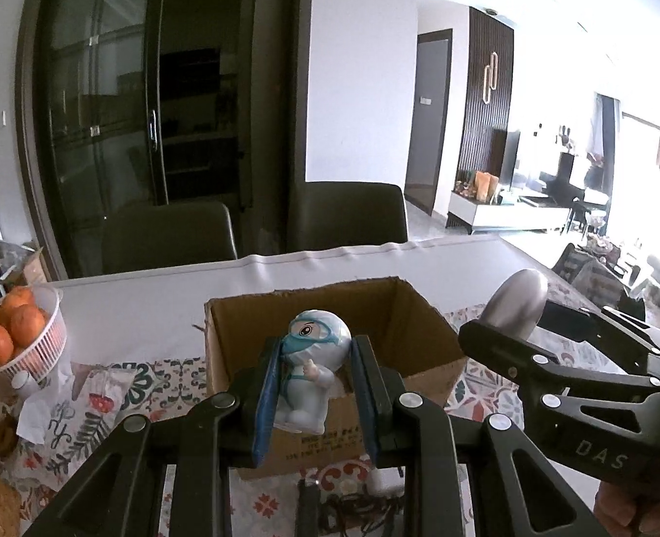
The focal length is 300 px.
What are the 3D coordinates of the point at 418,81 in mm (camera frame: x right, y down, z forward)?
(1133, -2321, 3090)

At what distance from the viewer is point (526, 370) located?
95 mm

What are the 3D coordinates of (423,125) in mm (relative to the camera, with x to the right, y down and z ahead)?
(1155, -1743, 3242)

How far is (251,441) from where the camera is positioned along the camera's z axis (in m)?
0.065

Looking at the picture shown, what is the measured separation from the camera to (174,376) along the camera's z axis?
371 mm

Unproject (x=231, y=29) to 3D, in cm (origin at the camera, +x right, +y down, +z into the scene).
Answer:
(-48.8, -123.2, 111.0)

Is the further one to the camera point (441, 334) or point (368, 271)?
point (368, 271)

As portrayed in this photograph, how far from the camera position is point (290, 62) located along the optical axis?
4.039 ft

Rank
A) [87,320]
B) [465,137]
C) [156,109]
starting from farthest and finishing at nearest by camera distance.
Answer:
1. [465,137]
2. [156,109]
3. [87,320]

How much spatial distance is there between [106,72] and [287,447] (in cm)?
166.9

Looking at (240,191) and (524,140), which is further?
(524,140)

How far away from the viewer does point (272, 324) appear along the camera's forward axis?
329 millimetres

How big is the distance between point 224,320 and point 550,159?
4011 millimetres

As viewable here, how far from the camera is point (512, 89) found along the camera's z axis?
88.47 inches

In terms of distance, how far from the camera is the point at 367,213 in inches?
35.80

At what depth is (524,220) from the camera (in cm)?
264.4

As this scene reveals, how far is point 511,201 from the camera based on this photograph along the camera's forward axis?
101.01 inches

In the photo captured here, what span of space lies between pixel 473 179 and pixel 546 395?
3.006m

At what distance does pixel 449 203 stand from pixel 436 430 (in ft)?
9.831

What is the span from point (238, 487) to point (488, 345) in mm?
295

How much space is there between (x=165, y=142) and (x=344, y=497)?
5.336 feet

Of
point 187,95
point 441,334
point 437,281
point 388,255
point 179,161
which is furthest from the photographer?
point 179,161

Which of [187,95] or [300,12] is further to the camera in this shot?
[187,95]
